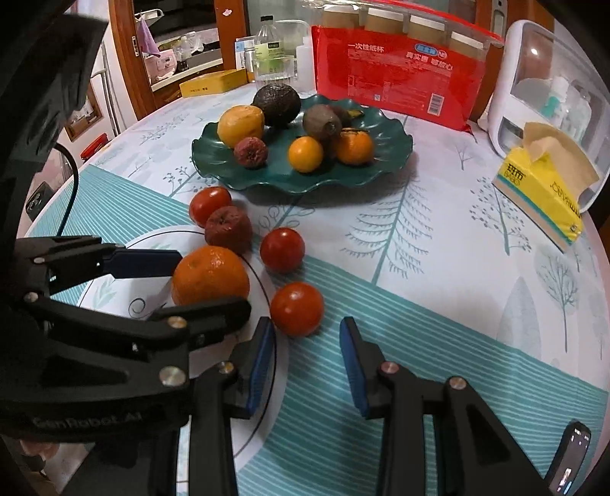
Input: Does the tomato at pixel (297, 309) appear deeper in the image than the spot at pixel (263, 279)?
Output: Nope
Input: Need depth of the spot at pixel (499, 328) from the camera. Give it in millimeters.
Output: 118mm
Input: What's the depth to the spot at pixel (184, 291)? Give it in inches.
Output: 4.3in
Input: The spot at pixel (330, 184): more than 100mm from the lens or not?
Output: Yep
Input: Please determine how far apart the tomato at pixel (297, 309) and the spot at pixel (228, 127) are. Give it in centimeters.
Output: 20.1cm
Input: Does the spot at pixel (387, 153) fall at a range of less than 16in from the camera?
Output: Yep
